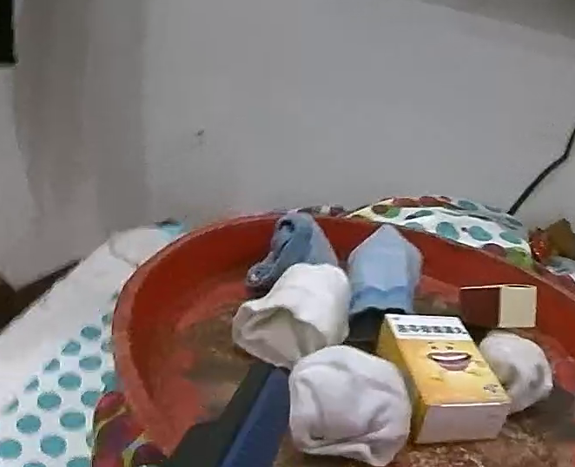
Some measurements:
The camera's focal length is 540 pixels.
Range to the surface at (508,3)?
20.2 in.
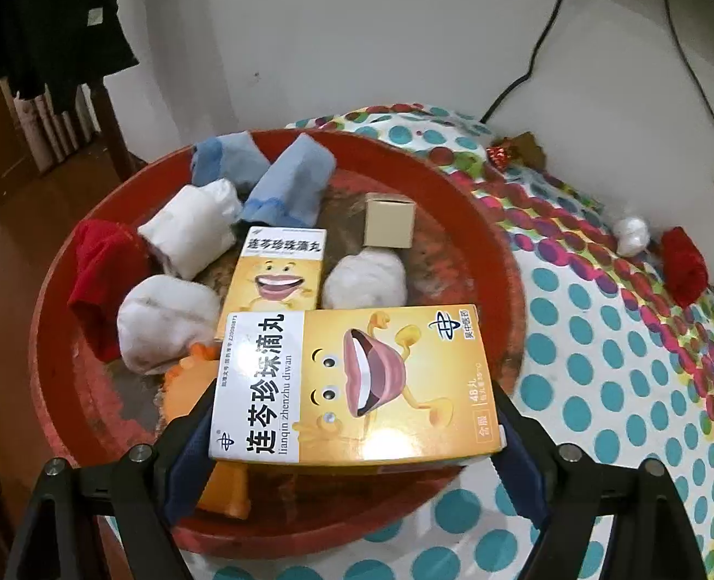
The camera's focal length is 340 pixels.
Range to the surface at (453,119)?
13.8 in.
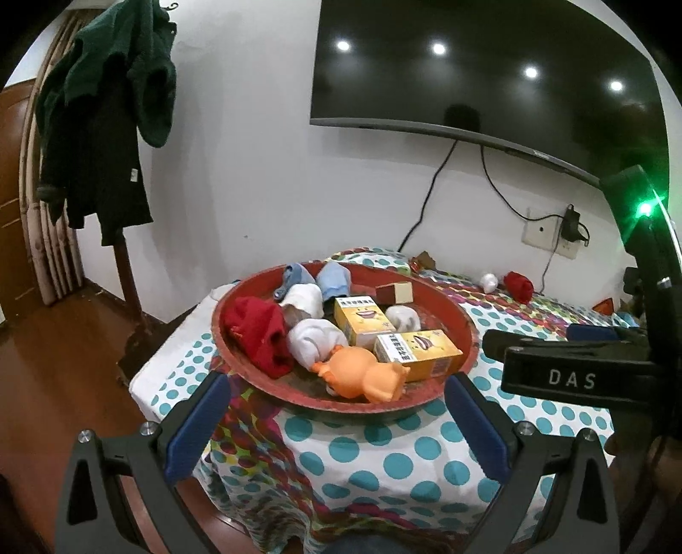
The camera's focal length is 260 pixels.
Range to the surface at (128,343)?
32.8 in.
